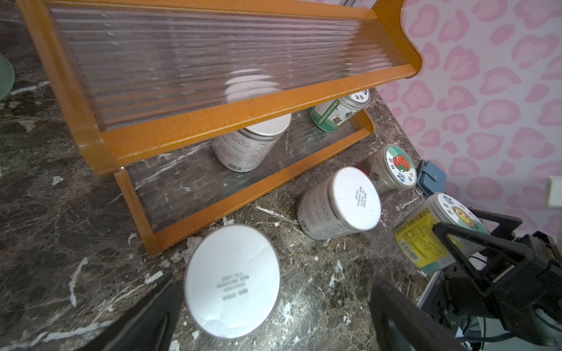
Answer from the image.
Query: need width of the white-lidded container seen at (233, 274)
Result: roughly 8.2 centimeters
